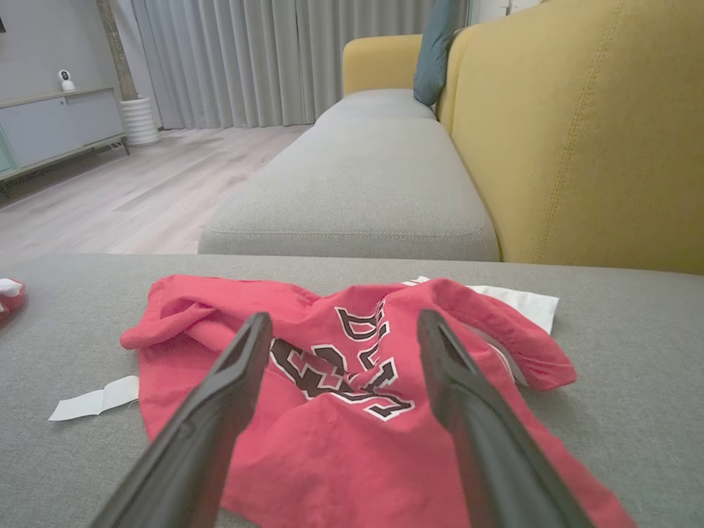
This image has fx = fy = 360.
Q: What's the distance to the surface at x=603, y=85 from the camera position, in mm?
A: Somewhere near 446 mm.
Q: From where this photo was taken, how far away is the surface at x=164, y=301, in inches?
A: It's about 12.9 in away.
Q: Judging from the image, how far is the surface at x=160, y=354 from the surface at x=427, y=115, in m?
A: That's roughly 1.646 m.
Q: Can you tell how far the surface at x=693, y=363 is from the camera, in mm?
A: About 284 mm from the camera.
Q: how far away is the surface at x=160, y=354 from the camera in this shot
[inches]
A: That's 11.5 in.
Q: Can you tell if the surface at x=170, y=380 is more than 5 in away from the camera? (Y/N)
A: Y
